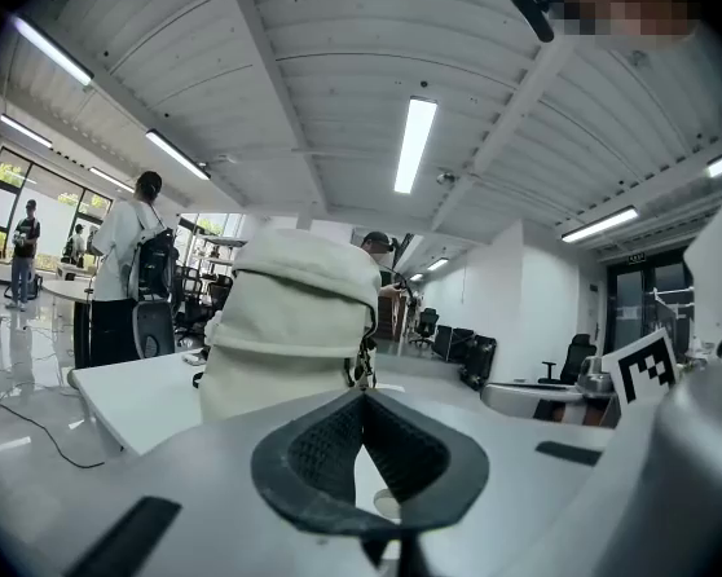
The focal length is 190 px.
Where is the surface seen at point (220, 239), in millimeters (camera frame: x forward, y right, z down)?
(3215, -2665, -947)

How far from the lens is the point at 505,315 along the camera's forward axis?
281.5 centimetres

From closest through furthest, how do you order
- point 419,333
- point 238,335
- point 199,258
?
1. point 238,335
2. point 199,258
3. point 419,333

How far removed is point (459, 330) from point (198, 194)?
20.490ft

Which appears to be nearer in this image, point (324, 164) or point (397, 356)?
point (324, 164)

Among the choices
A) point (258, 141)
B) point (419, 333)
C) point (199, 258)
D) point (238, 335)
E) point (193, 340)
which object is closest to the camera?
point (238, 335)

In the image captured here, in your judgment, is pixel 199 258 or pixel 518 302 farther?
pixel 199 258

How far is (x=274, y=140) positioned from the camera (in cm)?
203.9

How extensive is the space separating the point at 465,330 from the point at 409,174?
10.088 ft

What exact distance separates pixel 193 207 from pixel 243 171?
2202 mm

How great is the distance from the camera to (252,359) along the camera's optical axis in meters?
0.291

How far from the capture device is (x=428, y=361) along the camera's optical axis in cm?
338.0

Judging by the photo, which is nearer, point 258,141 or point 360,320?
point 360,320

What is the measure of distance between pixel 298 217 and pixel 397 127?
251.4cm

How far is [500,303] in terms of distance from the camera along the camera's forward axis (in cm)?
298.7

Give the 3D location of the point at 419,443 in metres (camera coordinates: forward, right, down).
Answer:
(0.064, 0.024, 0.062)

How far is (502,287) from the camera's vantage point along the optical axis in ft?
9.813

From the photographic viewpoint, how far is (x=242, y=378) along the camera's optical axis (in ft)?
0.920

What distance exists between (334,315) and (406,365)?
344.0cm

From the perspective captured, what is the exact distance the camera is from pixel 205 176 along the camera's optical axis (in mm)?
2187

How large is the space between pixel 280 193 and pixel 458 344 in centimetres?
450.4

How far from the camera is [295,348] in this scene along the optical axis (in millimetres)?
297

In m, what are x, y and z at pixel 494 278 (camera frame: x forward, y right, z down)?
(3.236, 2.494, -0.200)
